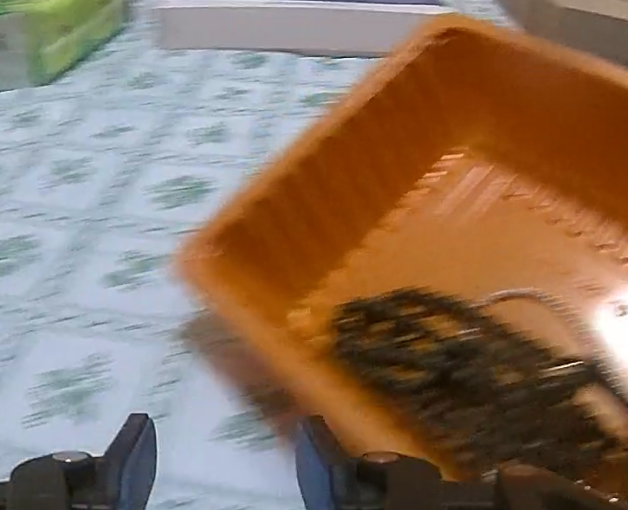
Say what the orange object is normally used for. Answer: Holding or carrying small items
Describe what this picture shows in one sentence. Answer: A gripper's two dark fingers are over a table with a pale, green-patterned cover, next to an orange tray holding a dark, tangled bundle, with a few other items partly visible at the back.
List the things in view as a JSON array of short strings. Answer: ["orange tray", "dark tangled bundle", "patterned table cover", "gripper fingers", "green box-like object", "white box-like object", "grey-brown object at the top right"]
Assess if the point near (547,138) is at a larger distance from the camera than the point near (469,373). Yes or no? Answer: yes
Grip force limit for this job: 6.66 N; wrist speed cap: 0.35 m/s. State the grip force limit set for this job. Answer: 6.66 N
